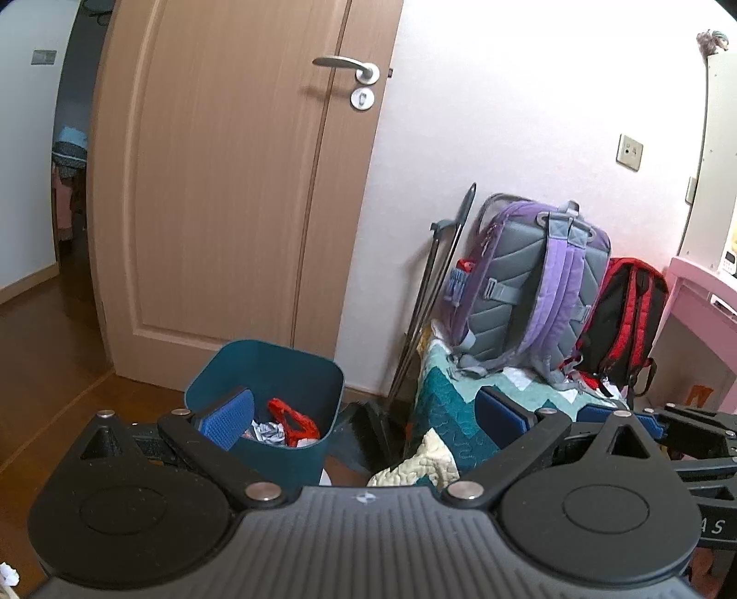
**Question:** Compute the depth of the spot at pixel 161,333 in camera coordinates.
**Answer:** 37.1 in, roughly.

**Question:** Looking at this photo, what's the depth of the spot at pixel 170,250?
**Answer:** 32.6 in.

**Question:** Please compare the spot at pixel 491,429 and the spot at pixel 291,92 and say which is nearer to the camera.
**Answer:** The spot at pixel 491,429 is nearer.

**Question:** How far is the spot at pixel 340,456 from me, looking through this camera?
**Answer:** It's 38.0 in away.

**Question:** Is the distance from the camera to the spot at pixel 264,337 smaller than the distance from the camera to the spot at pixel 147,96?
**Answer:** no

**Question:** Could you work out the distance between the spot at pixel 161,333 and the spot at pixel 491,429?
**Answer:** 42.0 in or so.

